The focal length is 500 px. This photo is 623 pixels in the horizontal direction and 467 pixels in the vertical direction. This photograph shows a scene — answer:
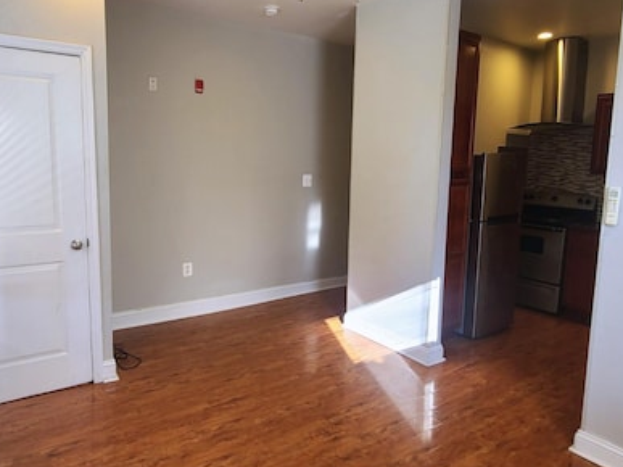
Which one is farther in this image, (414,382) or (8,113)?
(414,382)

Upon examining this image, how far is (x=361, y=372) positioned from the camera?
3.23 metres

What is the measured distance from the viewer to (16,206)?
2652 millimetres

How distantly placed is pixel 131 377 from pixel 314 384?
3.72 feet

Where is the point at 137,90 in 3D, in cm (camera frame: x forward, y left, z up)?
(378, 132, 108)

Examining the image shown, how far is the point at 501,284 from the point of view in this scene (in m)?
3.92

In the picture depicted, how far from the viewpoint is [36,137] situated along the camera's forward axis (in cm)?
265

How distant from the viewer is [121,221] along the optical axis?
3.84 meters

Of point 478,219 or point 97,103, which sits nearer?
point 97,103

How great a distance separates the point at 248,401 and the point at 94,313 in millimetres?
1050

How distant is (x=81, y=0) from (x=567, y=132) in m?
4.36

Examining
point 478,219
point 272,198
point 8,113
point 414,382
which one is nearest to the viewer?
point 8,113

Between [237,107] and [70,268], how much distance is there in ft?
6.88

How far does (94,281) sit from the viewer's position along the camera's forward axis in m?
2.91

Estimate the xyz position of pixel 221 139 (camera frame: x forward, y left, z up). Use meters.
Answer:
(4.27, 0.77, 0.81)

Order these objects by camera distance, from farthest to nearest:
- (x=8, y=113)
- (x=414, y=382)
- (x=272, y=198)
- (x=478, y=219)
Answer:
1. (x=272, y=198)
2. (x=478, y=219)
3. (x=414, y=382)
4. (x=8, y=113)

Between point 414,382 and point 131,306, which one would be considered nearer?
point 414,382

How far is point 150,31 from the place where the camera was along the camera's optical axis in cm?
376

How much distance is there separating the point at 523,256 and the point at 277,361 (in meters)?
2.59

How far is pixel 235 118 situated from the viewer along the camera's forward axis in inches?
170

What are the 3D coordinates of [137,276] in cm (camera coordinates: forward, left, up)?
(397, 139, -34)

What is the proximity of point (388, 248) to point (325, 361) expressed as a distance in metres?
0.92

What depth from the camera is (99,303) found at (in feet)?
9.65
